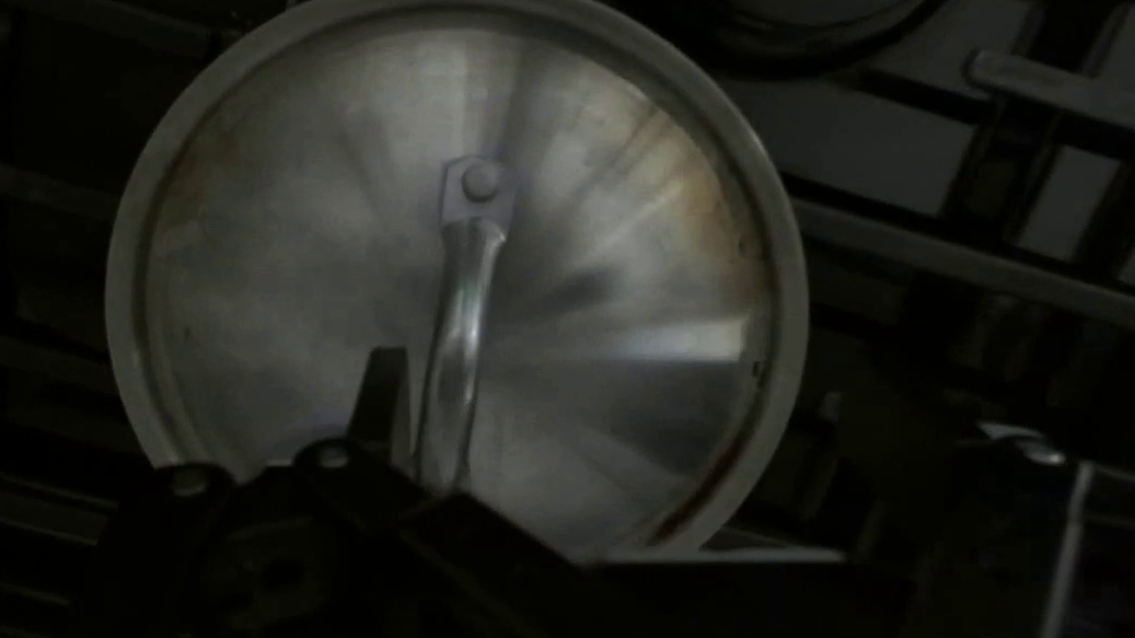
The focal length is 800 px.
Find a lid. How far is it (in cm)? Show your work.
Location: (429, 70)
Edge pixels: (131, 176), (805, 323)
Size in pixels = √((805 − 131)² + (323 − 176)²) = 690 px
Physical size ≈ 18.4 cm
Depth = focal length × physical size ÷ size in pixels = 800 × 18.4 ÷ 690 = 21.3 cm
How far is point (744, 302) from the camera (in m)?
0.219
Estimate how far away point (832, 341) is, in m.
0.263
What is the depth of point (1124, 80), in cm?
24.0
